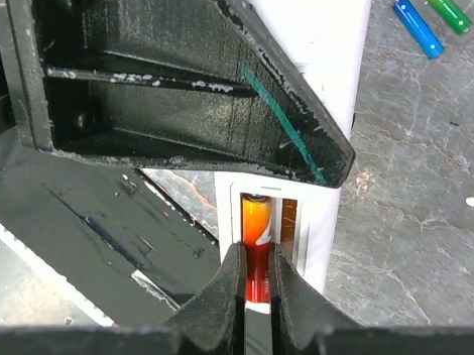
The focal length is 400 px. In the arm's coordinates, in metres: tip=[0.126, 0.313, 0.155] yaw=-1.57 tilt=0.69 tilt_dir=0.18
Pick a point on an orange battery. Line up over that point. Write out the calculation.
Orange battery: pixel (256, 225)
Where the gripper would land: (257, 251)
Offset right in the picture ≈ 0.001 m
Offset up in the picture ≈ 0.012 m
Picture right, in the arm's axes = (cos(yaw), sin(yaw)) = (cos(-1.57), sin(-1.57)) = (0.001, -1.000)
Picture up, in the arm's axes = (-sin(yaw), cos(yaw)) = (1.000, 0.001)
Move = offset right * picture right + offset up * picture up = 0.001 * (0.001, -1.000) + 0.012 * (1.000, 0.001) = (0.012, -0.001) m
New position = tip + move = (0.126, 0.313) + (0.012, -0.001) = (0.138, 0.312) m
Length of the move = sqrt(0.012^2 + (-0.001)^2) = 0.012 m
Already lined up (within 0.02 m)? 0.012 < 0.02, so yes
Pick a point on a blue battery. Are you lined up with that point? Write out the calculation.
Blue battery: pixel (416, 26)
Where the gripper would land: (257, 251)
Offset right in the picture ≈ 0.082 m
Offset up in the picture ≈ 0.106 m
Picture right, in the arm's axes = (cos(yaw), sin(yaw)) = (cos(-1.57), sin(-1.57)) = (0.001, -1.000)
Picture up, in the arm's axes = (-sin(yaw), cos(yaw)) = (1.000, 0.001)
Move = offset right * picture right + offset up * picture up = 0.082 * (0.001, -1.000) + 0.106 * (1.000, 0.001) = (0.106, -0.082) m
New position = tip + move = (0.126, 0.313) + (0.106, -0.082) = (0.232, 0.231) m
Length of the move = sqrt(0.106^2 + (-0.082)^2) = 0.134 m
Lined up (within 0.02 m)? 0.134 >= 0.02, so no
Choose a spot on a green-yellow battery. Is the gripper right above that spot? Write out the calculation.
Green-yellow battery: pixel (445, 4)
Where the gripper would land: (257, 251)
Offset right in the picture ≈ 0.098 m
Offset up in the picture ≈ 0.118 m
Picture right, in the arm's axes = (cos(yaw), sin(yaw)) = (cos(-1.57), sin(-1.57)) = (0.001, -1.000)
Picture up, in the arm's axes = (-sin(yaw), cos(yaw)) = (1.000, 0.001)
Move = offset right * picture right + offset up * picture up = 0.098 * (0.001, -1.000) + 0.118 * (1.000, 0.001) = (0.118, -0.098) m
New position = tip + move = (0.126, 0.313) + (0.118, -0.098) = (0.244, 0.215) m
Length of the move = sqrt(0.118^2 + (-0.098)^2) = 0.153 m
Lined up (within 0.02 m)? 0.153 >= 0.02, so no
